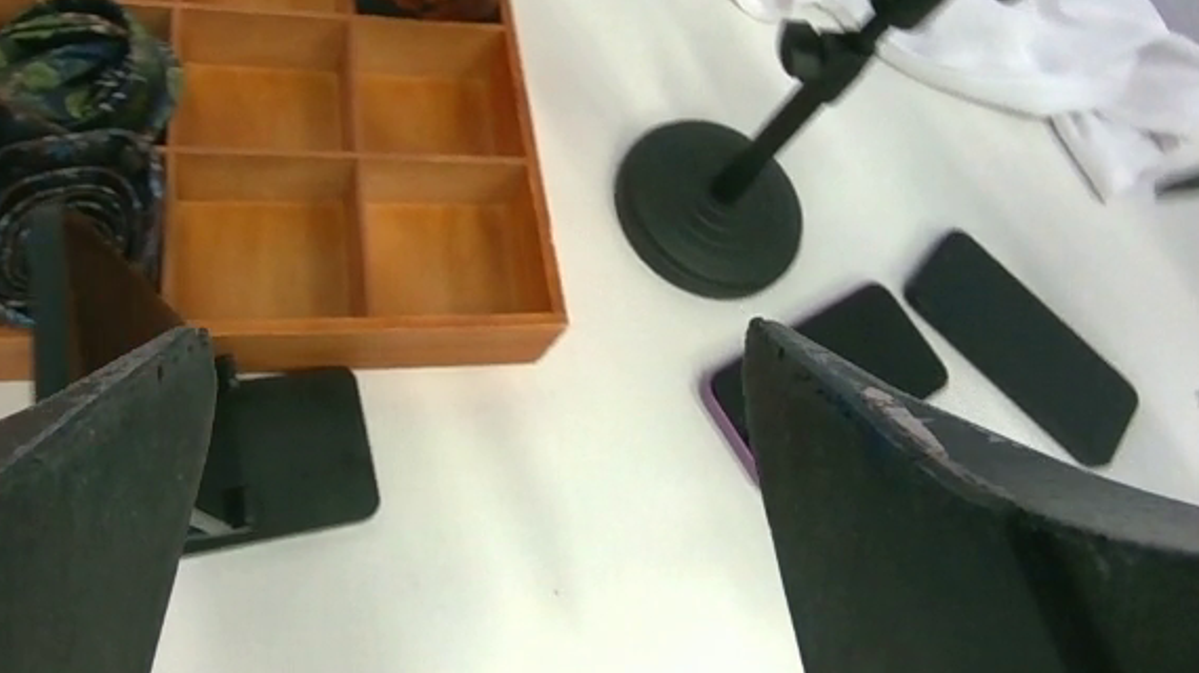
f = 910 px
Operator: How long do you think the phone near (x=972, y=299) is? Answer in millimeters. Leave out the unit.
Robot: 146
